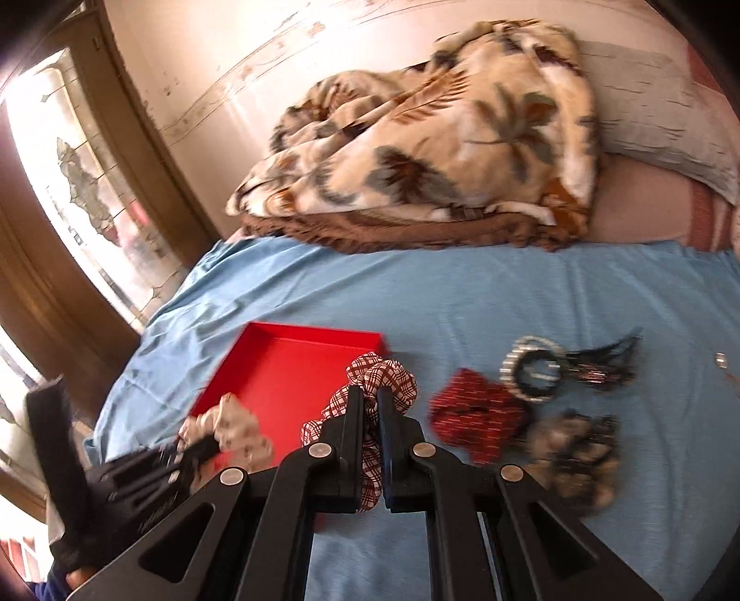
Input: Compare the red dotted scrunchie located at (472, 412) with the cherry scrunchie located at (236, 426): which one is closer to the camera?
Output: the cherry scrunchie
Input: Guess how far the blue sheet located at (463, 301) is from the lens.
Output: 366 mm
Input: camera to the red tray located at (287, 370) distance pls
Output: 381 mm
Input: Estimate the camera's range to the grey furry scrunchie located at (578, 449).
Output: 157 mm
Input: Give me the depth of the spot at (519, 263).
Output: 379 mm
